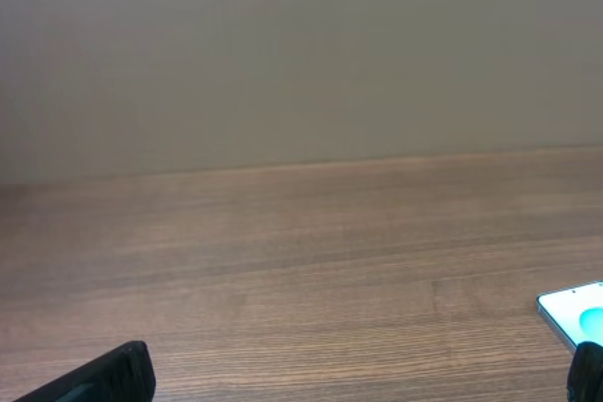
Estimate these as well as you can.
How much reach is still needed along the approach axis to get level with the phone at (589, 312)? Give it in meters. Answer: 0.192 meters
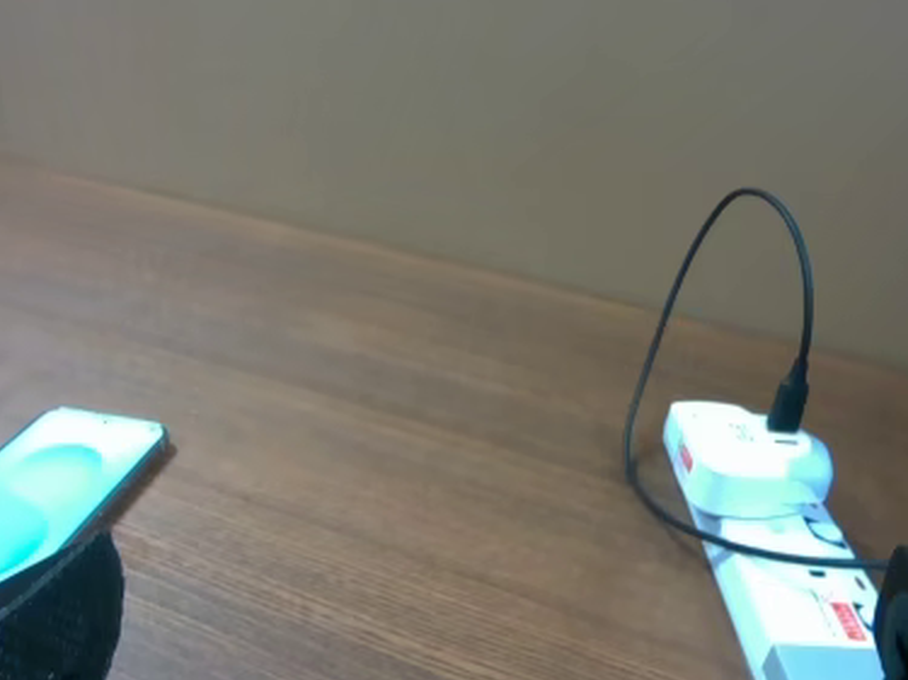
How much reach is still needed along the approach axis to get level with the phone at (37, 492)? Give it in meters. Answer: 0.209 meters
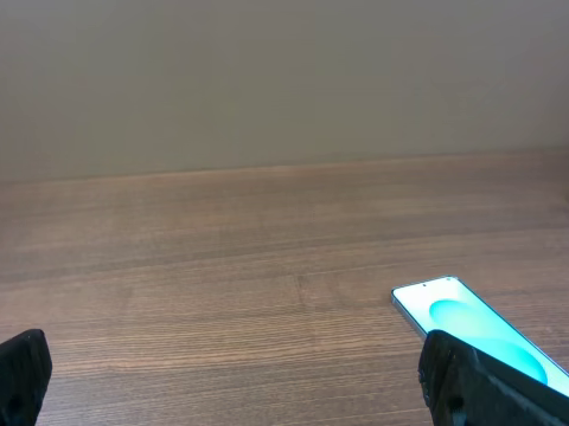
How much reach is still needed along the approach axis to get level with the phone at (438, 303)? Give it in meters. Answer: 0.192 meters
